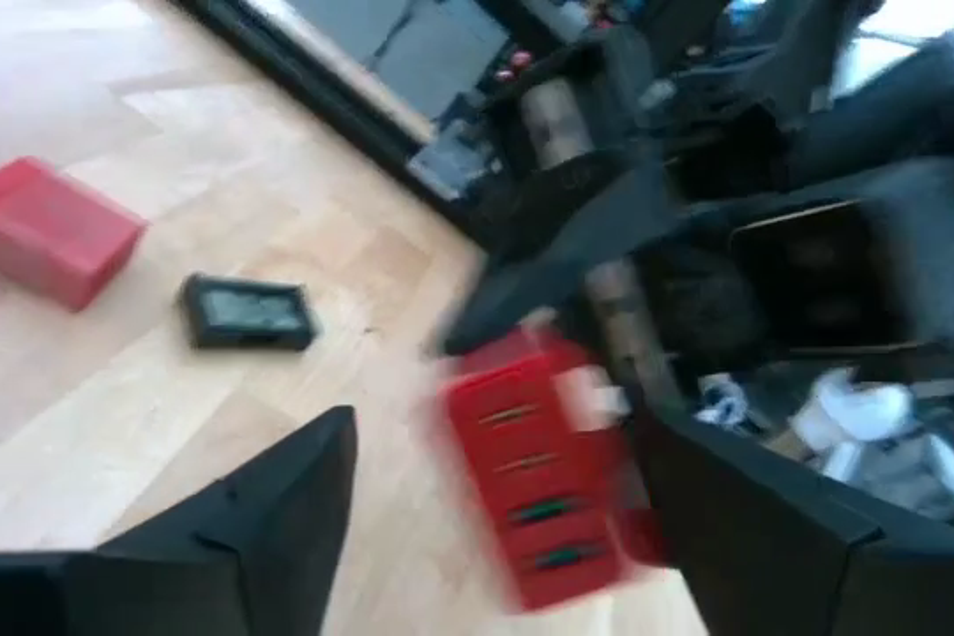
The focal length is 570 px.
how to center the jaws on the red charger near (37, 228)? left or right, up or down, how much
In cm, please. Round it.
left by 17 centimetres; up by 1 centimetre
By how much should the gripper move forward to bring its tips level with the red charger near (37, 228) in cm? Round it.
13 centimetres
